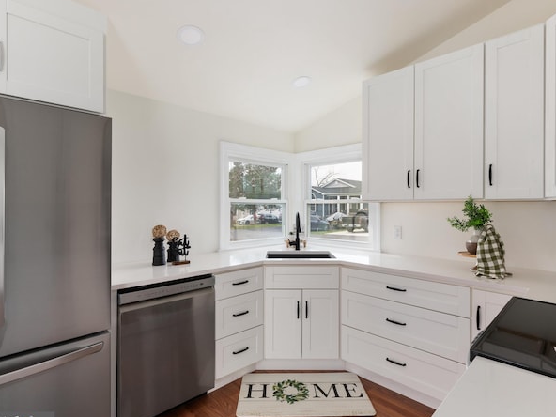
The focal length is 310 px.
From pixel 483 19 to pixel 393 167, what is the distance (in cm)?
125

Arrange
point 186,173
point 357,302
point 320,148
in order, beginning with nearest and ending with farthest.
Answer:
point 357,302 → point 186,173 → point 320,148

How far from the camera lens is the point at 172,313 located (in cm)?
189

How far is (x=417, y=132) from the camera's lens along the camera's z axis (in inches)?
88.8

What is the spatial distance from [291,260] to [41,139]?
1742mm

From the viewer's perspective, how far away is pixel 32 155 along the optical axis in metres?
1.34

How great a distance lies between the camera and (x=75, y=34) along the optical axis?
1.56 m

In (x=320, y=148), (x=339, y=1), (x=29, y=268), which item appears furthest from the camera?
(x=320, y=148)

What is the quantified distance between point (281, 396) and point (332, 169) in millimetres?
2257

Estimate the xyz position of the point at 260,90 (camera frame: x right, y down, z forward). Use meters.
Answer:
(-0.15, -1.04, 2.71)

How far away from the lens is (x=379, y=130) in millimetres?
2468

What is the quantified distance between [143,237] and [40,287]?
1.11 meters

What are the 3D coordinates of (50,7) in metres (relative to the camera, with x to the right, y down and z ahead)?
(-1.10, -0.97, 1.51)

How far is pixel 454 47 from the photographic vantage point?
2428mm

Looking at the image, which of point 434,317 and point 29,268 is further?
point 434,317

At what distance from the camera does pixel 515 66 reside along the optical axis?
72.4 inches

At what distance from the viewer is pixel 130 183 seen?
7.81ft

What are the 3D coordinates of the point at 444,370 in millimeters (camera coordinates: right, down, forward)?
(1045, 1015, 1905)

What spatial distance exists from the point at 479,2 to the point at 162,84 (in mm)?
2313

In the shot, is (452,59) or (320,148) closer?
(452,59)

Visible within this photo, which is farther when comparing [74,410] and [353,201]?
[353,201]

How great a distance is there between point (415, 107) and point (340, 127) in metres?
1.03

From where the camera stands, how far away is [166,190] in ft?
8.57
